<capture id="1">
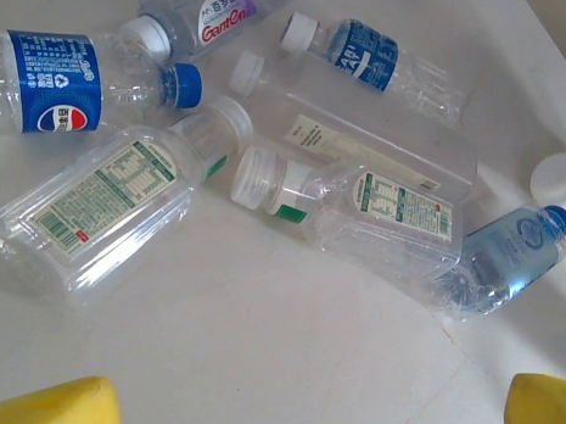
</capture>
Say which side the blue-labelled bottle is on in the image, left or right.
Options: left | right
right
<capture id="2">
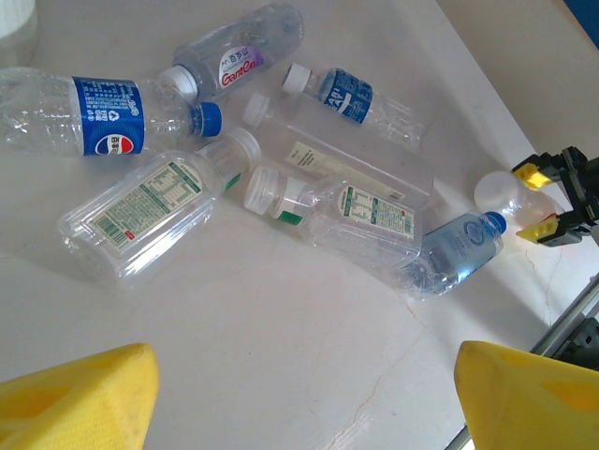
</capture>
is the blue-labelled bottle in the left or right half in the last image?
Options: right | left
right
